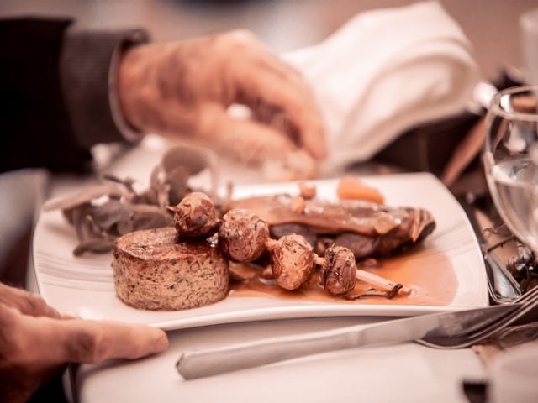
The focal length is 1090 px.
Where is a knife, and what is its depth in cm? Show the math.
Location: (334, 340)
Endpoints: (176, 365), (516, 307)
Size in the image = sqrt((516 - 176)^2 + (365 - 307)^2) = 345 px
Physical size ≈ 17.9 cm
Distance from the camera = focal length * physical size / size in the image = 1090 * 17.9 / 345 = 56.6 cm
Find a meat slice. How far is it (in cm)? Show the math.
Location: (343, 223)
Endpoints: (230, 206), (429, 233)
Size in the image = sqrt((429 - 230)^2 + (233 - 206)^2) = 201 px
Physical size ≈ 12.3 cm
Distance from the camera = focal length * physical size / size in the image = 1090 * 12.3 / 201 = 66.7 cm
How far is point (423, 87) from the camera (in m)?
0.924
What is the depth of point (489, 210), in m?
0.750
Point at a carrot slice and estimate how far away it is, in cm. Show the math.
Location: (358, 191)
Endpoints: (338, 185), (384, 199)
Size in the image = sqrt((384 - 338)^2 + (199 - 185)^2) = 48 px
Physical size ≈ 3.3 cm
Distance from the camera = focal length * physical size / size in the image = 1090 * 3.3 / 48 = 74.9 cm
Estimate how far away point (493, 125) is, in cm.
60.8
